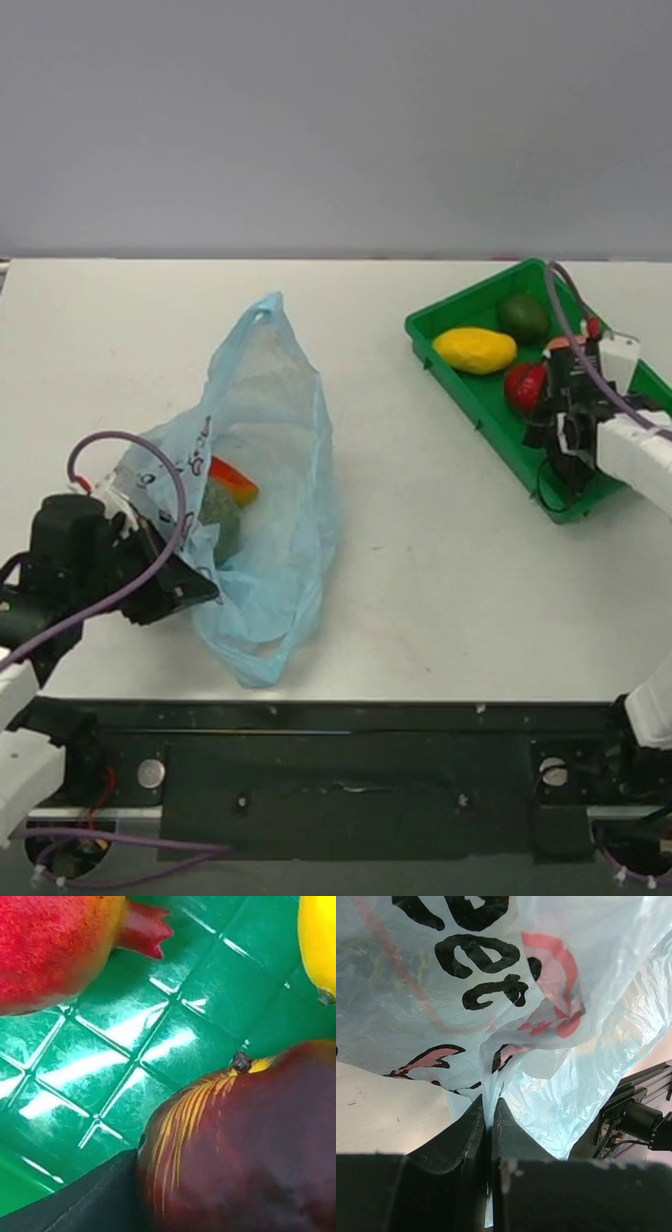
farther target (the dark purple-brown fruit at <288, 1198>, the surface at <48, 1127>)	The surface at <48, 1127>
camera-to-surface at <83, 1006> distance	0.198 m
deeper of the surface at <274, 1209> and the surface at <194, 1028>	The surface at <194, 1028>
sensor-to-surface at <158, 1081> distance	0.197 m
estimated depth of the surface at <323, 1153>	0.105 m
